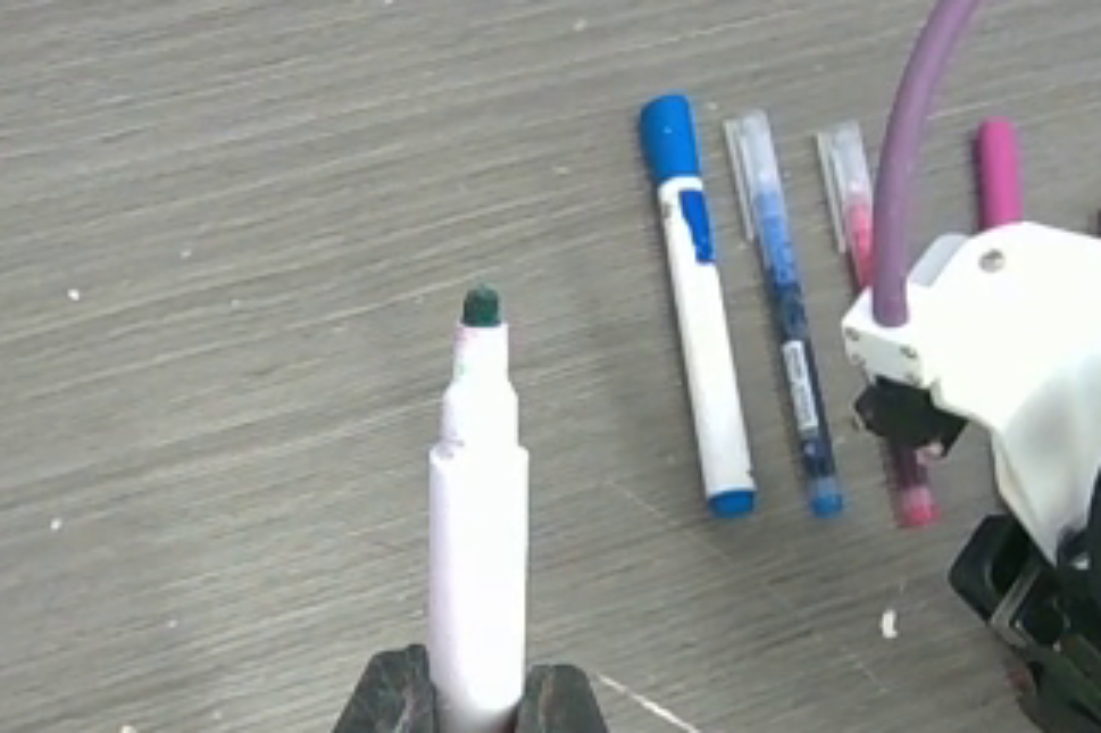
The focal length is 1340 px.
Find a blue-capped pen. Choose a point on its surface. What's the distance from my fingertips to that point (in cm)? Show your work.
Where the fingertips would meet: pixel (458, 677), depth ≈ 14.9 cm
Blue-capped pen: pixel (693, 308), depth ≈ 42.9 cm
Ahead = object depth - fingertip depth = 42.9 - 14.9 = 28.0 cm
Right of the fingertips ≈ 7.1 cm
Down from the fingertips ≈ -8.6 cm
Distance = √(ahead² + right² + down²) = √(28.0² + 7.1² + (-8.6)²) = 30.1 cm
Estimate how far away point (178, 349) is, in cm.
41.2
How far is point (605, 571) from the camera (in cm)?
41.6
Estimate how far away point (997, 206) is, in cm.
46.0
